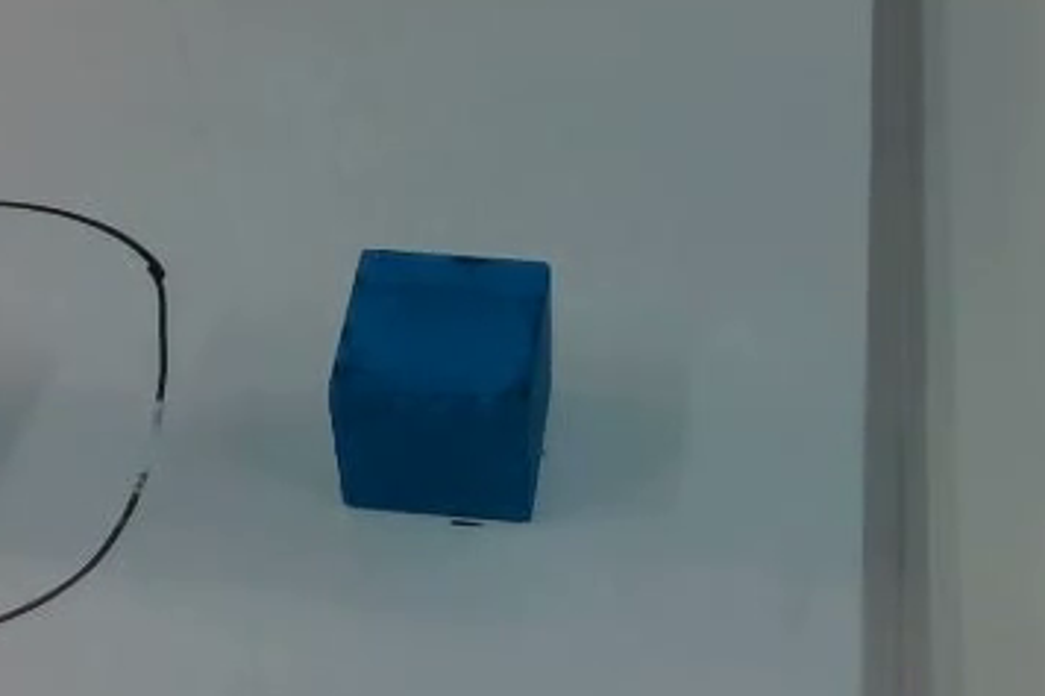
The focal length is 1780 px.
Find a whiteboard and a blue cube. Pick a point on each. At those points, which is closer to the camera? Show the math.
Whiteboard: at (277, 83), depth ≈ 58.0 cm
Blue cube: at (447, 342), depth ≈ 43.6 cm
Depths: 43.6 < 58.0
Closer to the camera: blue cube
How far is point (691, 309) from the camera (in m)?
0.515
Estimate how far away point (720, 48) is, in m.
0.589
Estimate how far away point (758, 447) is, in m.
0.482
